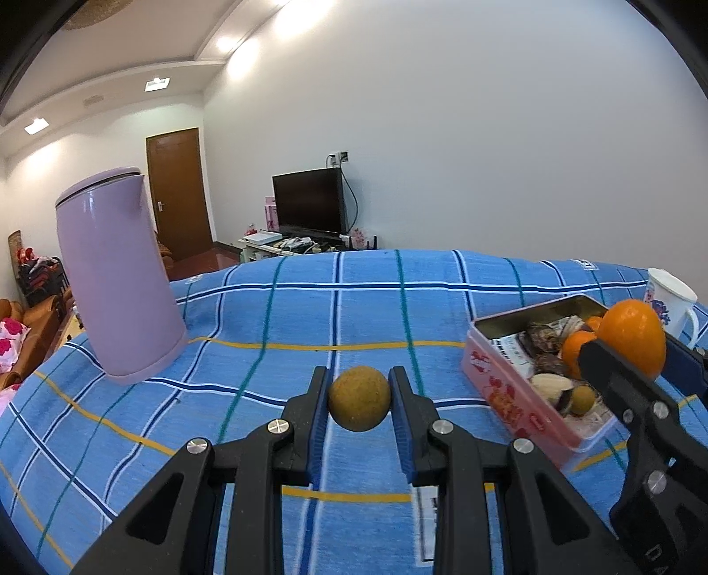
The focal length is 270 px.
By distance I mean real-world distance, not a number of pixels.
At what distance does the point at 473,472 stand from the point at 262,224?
298.5cm

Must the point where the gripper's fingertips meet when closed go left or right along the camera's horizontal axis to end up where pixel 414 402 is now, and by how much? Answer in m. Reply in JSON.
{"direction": "right", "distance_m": 0.021}

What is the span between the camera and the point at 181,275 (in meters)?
3.04

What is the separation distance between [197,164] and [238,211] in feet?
4.97

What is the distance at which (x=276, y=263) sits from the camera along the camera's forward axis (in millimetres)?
354

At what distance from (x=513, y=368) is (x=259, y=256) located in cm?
229.1

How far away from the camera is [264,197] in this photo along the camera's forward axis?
98.30 inches

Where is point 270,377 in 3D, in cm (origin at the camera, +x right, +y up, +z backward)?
(-8.0, -6.8, -23.9)

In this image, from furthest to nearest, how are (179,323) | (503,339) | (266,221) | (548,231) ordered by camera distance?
(266,221) → (548,231) → (179,323) → (503,339)

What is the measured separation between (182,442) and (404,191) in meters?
1.53

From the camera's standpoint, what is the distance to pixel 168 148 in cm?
290.2

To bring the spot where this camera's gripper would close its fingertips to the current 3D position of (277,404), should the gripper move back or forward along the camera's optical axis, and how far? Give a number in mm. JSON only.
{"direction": "forward", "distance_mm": 79}

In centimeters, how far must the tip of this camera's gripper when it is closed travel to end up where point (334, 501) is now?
8.4

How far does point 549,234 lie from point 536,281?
0.95 meters

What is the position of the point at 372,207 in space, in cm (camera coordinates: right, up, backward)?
(10.4, 61.4, -163.2)

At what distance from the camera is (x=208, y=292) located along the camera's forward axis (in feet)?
1.11

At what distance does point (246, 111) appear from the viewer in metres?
2.22

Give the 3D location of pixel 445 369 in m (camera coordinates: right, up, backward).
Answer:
(0.082, -0.059, -0.236)

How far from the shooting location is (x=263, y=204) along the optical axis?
2.56 m

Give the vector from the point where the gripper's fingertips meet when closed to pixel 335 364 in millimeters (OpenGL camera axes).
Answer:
(-20, -22, -127)

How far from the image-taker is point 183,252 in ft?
11.96

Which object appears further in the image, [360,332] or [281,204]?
[281,204]

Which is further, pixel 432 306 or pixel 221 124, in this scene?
pixel 221 124

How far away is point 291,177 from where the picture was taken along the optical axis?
184.4 cm

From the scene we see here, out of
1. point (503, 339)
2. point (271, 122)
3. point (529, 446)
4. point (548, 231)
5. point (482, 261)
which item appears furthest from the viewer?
point (271, 122)

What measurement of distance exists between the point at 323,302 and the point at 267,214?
7.800 feet

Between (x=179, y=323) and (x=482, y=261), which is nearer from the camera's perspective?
(x=179, y=323)
